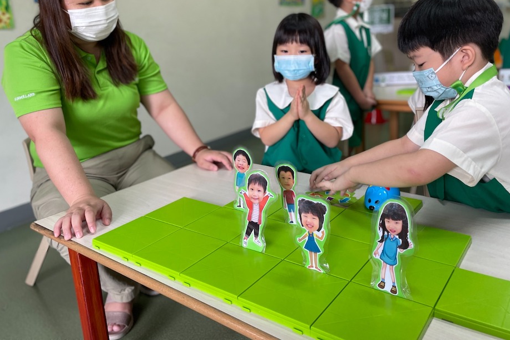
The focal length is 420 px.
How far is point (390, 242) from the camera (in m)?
0.673
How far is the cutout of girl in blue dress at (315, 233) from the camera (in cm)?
74.3
